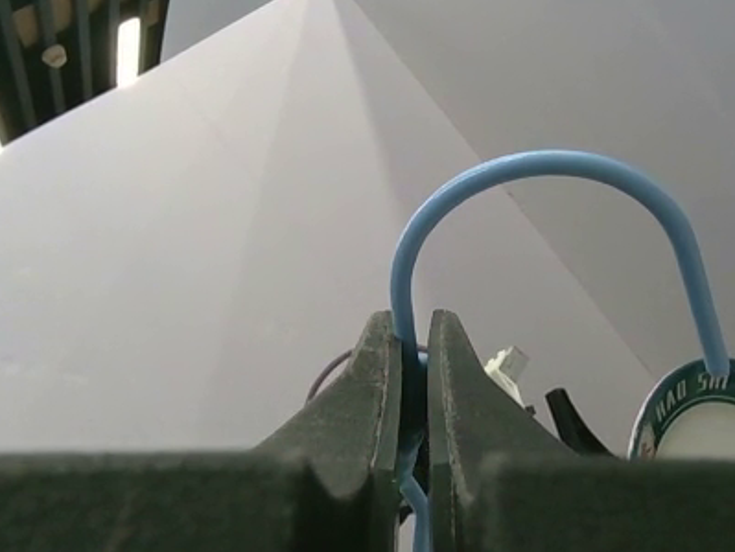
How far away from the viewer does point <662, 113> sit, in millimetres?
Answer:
approx. 790 millimetres
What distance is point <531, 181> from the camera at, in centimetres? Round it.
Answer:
approx. 103 centimetres
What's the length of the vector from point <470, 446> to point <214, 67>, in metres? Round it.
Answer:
approx. 1.01 metres
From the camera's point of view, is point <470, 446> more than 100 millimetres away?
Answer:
nope
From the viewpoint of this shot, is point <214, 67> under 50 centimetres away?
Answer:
nope
